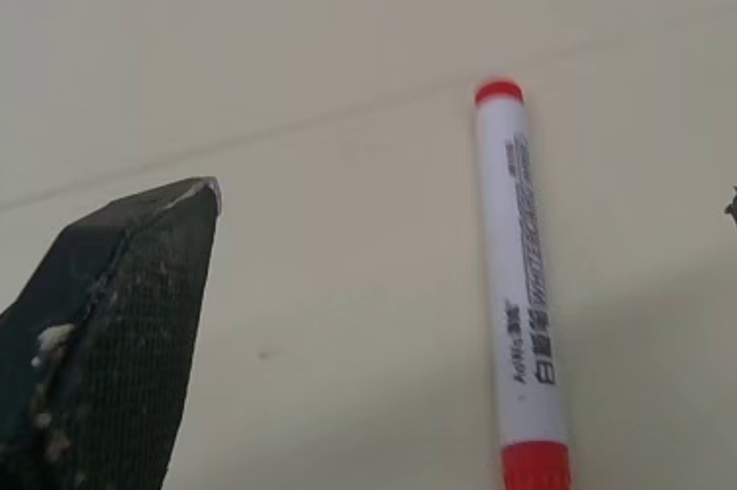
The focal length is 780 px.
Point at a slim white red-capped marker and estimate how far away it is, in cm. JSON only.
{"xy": [530, 424], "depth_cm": 16.9}
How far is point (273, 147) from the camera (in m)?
0.23
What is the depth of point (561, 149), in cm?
22.5
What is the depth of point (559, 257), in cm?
20.1
